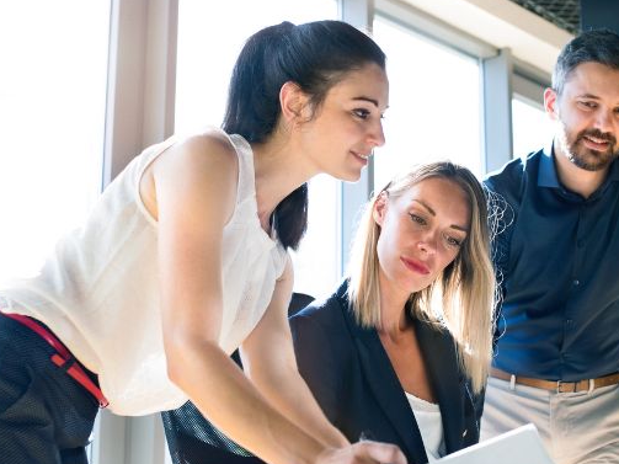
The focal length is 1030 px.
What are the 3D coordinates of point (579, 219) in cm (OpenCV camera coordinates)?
(57, -3, 218)

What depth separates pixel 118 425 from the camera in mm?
2806

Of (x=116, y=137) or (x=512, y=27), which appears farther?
(x=512, y=27)

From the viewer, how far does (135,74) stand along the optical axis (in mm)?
2997

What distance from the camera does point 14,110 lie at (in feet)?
9.01

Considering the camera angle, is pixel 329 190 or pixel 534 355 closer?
pixel 534 355

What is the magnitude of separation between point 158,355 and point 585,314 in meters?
1.13

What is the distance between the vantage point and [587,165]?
2138mm

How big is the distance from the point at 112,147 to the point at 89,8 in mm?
417

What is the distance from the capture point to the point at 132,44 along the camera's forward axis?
3000 millimetres

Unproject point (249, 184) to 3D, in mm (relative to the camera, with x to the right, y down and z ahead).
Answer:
(-77, -62, 1334)

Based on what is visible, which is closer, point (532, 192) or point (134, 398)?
point (134, 398)

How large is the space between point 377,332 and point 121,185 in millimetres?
595

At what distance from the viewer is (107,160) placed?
292 centimetres

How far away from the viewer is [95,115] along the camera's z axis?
294 cm

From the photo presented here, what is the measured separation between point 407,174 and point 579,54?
0.49 meters

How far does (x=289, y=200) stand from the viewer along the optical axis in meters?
1.58

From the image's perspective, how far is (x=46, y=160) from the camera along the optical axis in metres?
2.81

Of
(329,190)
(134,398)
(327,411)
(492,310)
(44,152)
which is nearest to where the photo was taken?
(134,398)

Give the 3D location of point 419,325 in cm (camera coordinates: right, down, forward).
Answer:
(21, 18, 193)

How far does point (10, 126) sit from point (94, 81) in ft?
1.04

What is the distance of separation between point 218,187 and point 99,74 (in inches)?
76.2

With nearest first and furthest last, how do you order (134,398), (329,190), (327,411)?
(134,398), (327,411), (329,190)
